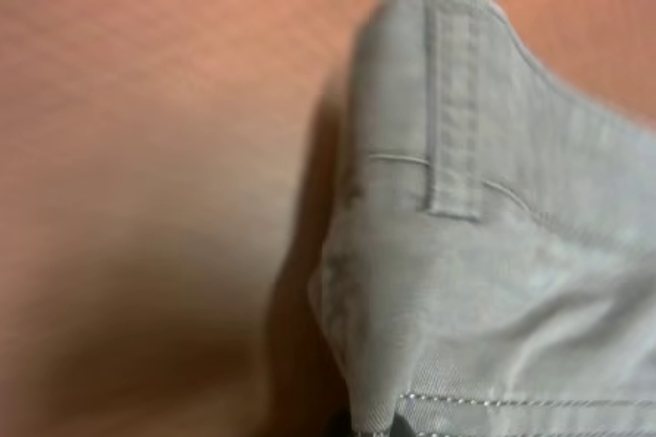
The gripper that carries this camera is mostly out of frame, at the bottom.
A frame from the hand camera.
### Figure out whether the cloth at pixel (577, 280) lies left or right of the hand.
right

### Advance the TCP 8.9 centimetres along its approach direction: would it remain short of the cloth?
no

